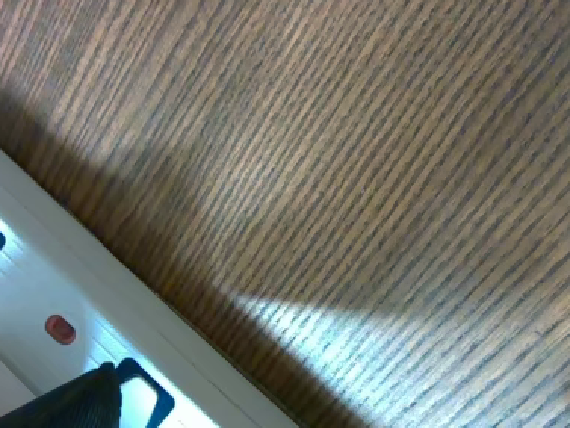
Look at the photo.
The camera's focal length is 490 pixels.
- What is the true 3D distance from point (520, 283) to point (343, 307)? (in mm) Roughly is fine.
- about 38 millimetres
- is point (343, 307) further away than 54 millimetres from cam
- yes
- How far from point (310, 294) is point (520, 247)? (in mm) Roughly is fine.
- about 47 millimetres
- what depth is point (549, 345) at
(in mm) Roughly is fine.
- about 92 millimetres
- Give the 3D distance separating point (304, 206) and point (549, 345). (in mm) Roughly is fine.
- about 59 millimetres
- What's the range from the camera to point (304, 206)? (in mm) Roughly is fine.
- about 109 millimetres
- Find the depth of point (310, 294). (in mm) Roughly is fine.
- about 112 millimetres
